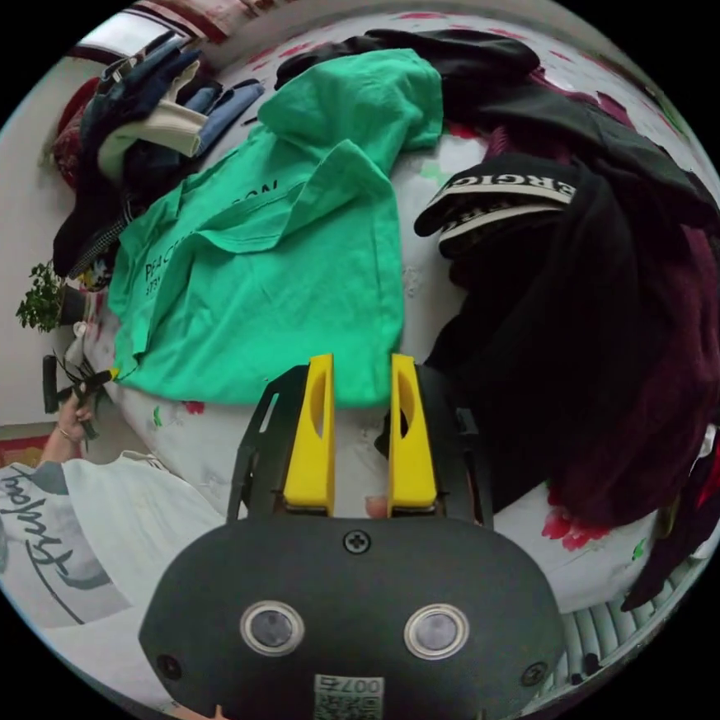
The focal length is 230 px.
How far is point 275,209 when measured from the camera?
30.0 cm

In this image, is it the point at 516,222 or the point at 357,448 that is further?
the point at 357,448

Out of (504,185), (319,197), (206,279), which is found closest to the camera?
(504,185)

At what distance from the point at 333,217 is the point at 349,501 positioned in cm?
36.1

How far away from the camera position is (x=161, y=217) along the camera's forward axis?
15.39 inches

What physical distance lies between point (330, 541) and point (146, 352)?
59.8 centimetres

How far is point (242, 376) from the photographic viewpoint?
0.291 meters

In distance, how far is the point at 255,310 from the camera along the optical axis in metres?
0.296

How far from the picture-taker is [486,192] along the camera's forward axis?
0.131 meters

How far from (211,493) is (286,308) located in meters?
0.333

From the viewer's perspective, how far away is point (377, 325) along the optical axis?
0.245 meters

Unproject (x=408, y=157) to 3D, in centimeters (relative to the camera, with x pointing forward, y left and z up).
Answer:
(25.3, -7.1, 28.3)

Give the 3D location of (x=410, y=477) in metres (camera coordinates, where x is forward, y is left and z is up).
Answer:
(0.065, -0.016, -0.035)

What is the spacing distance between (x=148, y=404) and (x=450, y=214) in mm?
637

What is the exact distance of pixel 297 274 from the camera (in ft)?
0.914

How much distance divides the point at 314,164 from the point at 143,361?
0.540m

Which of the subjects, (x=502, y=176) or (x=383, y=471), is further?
(x=383, y=471)

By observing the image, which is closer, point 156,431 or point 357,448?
point 357,448

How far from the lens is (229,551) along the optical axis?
0.039 m

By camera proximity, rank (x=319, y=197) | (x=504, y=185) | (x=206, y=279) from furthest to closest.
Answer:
(x=206, y=279) > (x=319, y=197) > (x=504, y=185)

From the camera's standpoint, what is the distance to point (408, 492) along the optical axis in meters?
0.061

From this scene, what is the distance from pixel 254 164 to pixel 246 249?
203 millimetres

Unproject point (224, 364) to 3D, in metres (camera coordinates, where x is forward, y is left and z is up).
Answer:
(0.308, 0.198, -0.007)
